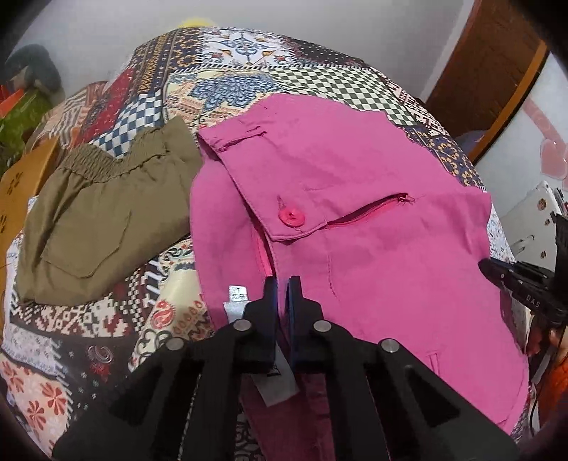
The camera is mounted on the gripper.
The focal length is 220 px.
Need depth of the point at (x=336, y=59) from the camera. Roughly is fine.
=> 39 cm
Tell me if the point at (x=408, y=309) is nearer to the camera than 30 cm. True or false?
=> True
Taking 8 cm as the threshold, is the point at (x=267, y=192) beyond it from the camera? True or false?
=> True
Compute the depth of the point at (x=358, y=279) in camera coordinates. Roughly is fine.
=> 13 cm
Depth reading at the point at (x=202, y=120)? Roughly is fine.
=> 24 cm
How long would a straight line from the point at (x=408, y=309) to the point at (x=238, y=81) be? Roughly is fine.
=> 33 cm
